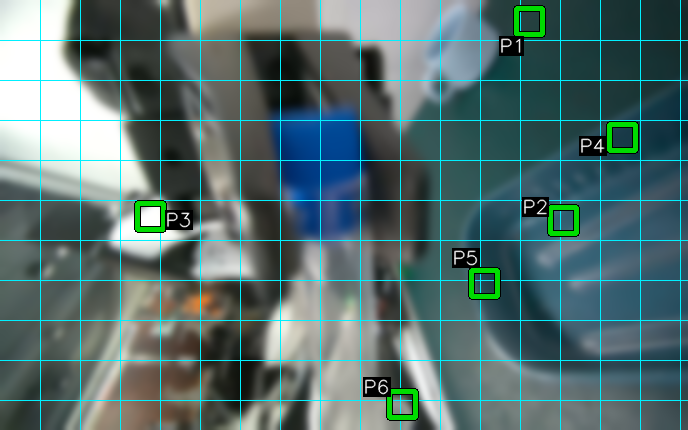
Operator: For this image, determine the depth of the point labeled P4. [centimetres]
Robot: 20.1 cm
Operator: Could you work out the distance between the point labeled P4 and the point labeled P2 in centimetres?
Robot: 8.8 cm
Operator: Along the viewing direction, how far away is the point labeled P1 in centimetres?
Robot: 37.1 cm
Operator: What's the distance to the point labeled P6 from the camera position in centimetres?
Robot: 6.8 cm
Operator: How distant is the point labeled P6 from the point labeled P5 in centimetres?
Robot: 24.0 cm
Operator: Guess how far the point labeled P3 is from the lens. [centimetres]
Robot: 27.0 cm
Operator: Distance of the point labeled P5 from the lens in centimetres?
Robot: 26.6 cm
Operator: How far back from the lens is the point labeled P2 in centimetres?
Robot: 25.8 cm
